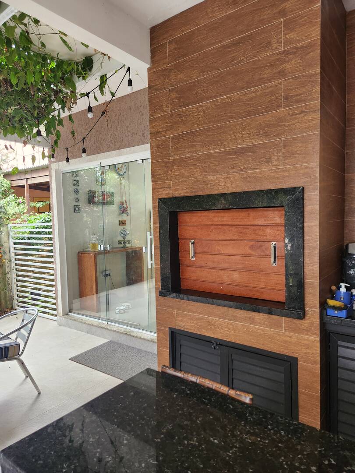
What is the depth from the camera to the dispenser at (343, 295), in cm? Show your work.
Edges: (345, 283), (345, 305)
Real size across the line of sight ~ 13.7 cm
Size in pixels = 305 - 283 = 22 px
Focal length ~ 310 px
Depth = focal length * real size / size in pixels = 310 * 13.7 / 22 = 193.0 cm
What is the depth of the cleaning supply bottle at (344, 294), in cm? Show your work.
Edges: (345, 283), (345, 305)
Real size across the line of sight ~ 13.6 cm
Size in pixels = 305 - 283 = 22 px
Depth = focal length * real size / size in pixels = 310 * 13.6 / 22 = 191.6 cm
